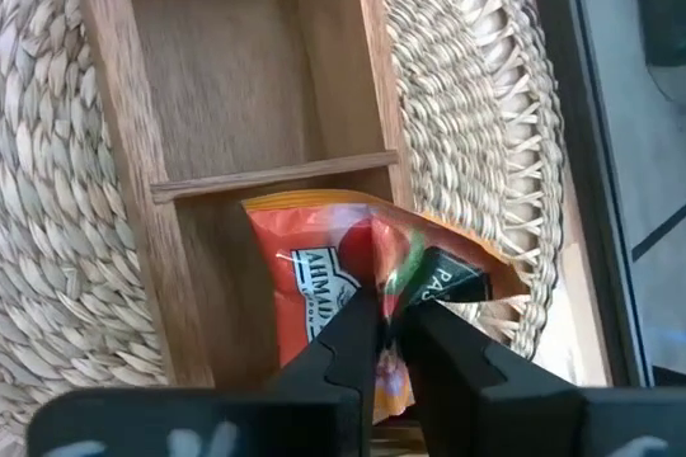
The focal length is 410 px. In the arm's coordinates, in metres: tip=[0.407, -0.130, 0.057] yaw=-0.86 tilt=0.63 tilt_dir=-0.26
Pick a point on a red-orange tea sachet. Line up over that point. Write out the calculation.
Red-orange tea sachet: at (322, 274)
Spot straight below the gripper: (290, 274)
Error right in the picture ≈ -0.020 m (measured parallel to the ground, though from here the point appears right of the landing spot)
Error up in the picture ≈ 0.008 m
Picture right, in the arm's axes = (cos(yaw), sin(yaw)) = (cos(-0.86), sin(-0.86)) = (0.652, -0.758)
Picture up, in the arm's axes = (-sin(yaw), cos(yaw)) = (0.758, 0.652)
Move = error right · picture right + error up · picture up = -0.020 · (0.652, -0.758) + 0.008 · (0.758, 0.652) = (-0.007, 0.020) m
Goal = tip + move = (0.407, -0.130) + (-0.007, 0.020) = (0.400, -0.110) m
Length of the move = √((-0.007)² + 0.020²) = 0.021 m
Lined up before the move (within 0.02 m)? 0.021 ≥ 0.02, so no
